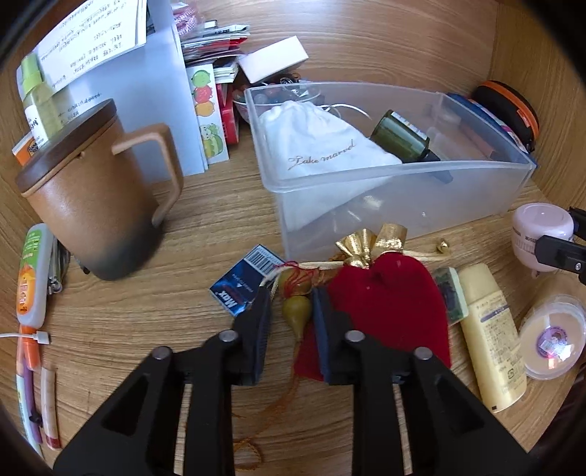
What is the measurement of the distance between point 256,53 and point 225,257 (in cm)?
21.3

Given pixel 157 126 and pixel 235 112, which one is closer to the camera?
pixel 157 126

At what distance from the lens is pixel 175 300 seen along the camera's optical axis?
0.132 metres

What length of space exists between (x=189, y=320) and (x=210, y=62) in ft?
0.714

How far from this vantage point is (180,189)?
0.132 meters

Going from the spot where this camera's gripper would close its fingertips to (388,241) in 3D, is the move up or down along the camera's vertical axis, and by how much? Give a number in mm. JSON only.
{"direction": "up", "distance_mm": 33}

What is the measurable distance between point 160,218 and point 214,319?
0.277ft

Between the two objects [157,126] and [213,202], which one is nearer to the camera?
[157,126]

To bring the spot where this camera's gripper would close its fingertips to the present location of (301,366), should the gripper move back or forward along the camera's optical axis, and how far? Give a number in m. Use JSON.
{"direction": "back", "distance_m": 0.032}

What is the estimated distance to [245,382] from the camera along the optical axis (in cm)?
6.4

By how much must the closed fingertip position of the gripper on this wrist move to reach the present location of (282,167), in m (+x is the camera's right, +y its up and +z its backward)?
(-0.007, 0.084, -0.022)

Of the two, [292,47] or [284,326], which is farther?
[292,47]

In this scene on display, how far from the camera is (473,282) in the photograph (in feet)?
0.355

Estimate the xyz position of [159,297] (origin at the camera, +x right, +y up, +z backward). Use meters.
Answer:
(-0.092, -0.041, -0.133)

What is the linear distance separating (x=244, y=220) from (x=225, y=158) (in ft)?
0.318

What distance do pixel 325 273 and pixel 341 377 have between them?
2.48 inches

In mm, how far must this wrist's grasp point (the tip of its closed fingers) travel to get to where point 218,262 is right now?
57

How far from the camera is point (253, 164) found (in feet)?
0.726

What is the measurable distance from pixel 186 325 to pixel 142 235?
2.78 inches

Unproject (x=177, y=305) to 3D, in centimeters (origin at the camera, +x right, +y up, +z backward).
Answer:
(-7.6, -4.5, -12.9)

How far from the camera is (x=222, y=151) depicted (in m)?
0.219

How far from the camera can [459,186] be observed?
0.115 meters

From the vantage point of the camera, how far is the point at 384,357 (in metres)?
0.064

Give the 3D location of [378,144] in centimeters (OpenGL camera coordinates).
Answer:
(8.7, 9.5, -20.4)

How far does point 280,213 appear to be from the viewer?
0.103m

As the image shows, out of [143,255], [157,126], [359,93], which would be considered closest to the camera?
[157,126]

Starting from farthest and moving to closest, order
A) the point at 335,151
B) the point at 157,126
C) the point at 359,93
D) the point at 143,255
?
the point at 359,93 > the point at 335,151 > the point at 143,255 > the point at 157,126
